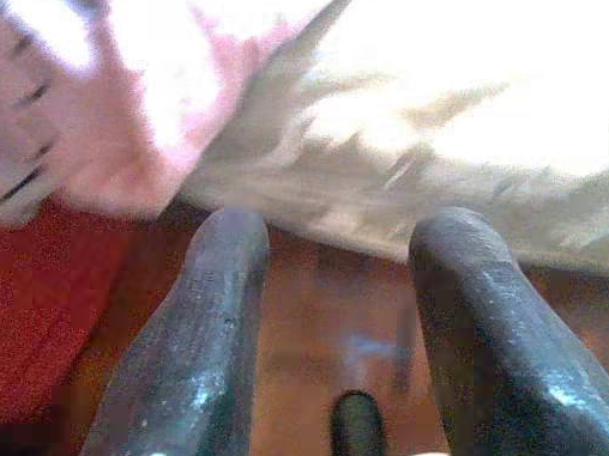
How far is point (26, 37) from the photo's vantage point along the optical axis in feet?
0.798

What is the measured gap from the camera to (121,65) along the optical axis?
0.740 ft

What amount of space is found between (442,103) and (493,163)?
5.1cm

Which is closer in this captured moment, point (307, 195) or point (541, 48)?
point (541, 48)

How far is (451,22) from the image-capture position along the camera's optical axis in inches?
9.76

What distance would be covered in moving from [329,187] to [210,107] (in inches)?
4.82

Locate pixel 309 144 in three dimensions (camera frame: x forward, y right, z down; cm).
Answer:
(29.9, 0.3, -5.3)

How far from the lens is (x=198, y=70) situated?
0.734 ft

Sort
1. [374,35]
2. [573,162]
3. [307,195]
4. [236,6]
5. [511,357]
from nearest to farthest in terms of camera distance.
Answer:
[511,357] → [236,6] → [374,35] → [573,162] → [307,195]

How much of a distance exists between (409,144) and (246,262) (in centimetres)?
22.7

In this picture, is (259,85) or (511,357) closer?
(511,357)

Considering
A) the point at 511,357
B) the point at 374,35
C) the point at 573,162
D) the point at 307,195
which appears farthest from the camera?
the point at 307,195

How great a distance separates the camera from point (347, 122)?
11.04 inches

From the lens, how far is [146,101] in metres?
0.227

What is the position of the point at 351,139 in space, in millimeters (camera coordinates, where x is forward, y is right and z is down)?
(290, 28, -54)

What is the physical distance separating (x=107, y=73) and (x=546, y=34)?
22.7cm

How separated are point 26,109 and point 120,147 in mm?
61

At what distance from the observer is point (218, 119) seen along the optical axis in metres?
0.243

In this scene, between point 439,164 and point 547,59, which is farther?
point 439,164

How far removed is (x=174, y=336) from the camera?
2.48 inches

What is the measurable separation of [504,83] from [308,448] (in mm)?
525

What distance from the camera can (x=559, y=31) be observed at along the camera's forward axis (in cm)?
24.8

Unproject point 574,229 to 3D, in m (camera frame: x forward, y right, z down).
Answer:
(0.333, 0.189, 0.001)
